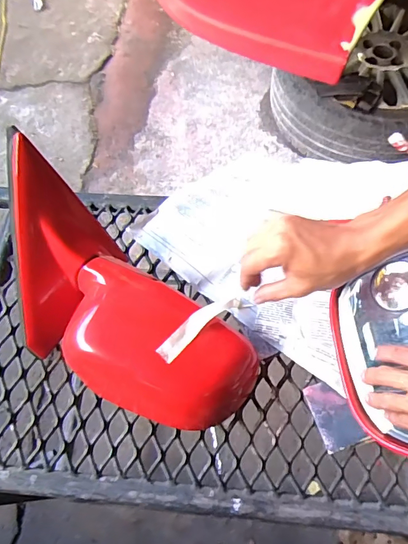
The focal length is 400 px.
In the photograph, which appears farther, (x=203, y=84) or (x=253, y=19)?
(x=203, y=84)

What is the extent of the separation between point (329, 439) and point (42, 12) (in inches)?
77.88

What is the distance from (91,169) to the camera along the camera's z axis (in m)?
1.299

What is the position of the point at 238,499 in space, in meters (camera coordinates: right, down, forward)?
(0.036, 0.236, 0.410)

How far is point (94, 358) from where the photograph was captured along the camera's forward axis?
396mm

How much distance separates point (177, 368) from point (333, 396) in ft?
0.586

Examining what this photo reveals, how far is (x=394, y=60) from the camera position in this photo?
1.171 meters

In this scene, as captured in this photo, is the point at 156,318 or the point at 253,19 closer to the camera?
the point at 156,318

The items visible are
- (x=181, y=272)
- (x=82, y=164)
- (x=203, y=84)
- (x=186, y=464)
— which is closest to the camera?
(x=186, y=464)

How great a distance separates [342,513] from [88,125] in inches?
53.10

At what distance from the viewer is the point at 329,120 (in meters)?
1.085

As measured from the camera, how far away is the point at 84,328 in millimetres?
407

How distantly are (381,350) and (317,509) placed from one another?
17.4 centimetres

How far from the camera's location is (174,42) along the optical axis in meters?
1.572

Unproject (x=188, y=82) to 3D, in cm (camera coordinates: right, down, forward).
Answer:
(-5.6, -69.1, 146.6)

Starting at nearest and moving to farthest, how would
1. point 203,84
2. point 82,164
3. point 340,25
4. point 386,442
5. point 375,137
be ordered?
point 386,442
point 340,25
point 375,137
point 82,164
point 203,84

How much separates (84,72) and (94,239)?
1.299 metres

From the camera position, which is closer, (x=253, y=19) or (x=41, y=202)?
(x=41, y=202)

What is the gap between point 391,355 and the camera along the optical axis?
1.202ft

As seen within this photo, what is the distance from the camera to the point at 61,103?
1.424m

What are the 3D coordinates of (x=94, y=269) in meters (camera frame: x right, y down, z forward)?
(-0.122, -0.003, 0.445)

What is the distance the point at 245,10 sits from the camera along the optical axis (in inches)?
26.50

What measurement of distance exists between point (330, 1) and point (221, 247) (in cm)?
41.2
